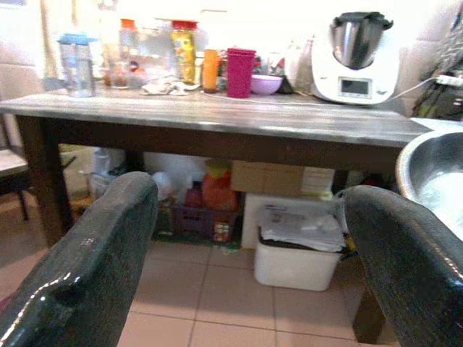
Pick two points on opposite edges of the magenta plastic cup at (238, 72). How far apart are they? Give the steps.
Real span: about 8.0 cm
Edges: (227, 72), (251, 74)
Apparent span = sqrt((251 - 227)^2 + (74 - 72)^2) = 24 px
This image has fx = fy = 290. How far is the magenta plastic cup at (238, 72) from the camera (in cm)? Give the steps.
Depth = focal length * real span / apparent span = 290 * 8.0 / 24 = 96.7 cm
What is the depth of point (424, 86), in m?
1.138
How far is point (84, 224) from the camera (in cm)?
6.8
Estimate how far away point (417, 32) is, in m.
1.106
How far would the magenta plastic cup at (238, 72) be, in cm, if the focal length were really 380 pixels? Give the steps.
Depth = focal length * real span / apparent span = 380 * 8.0 / 24 = 126.7 cm
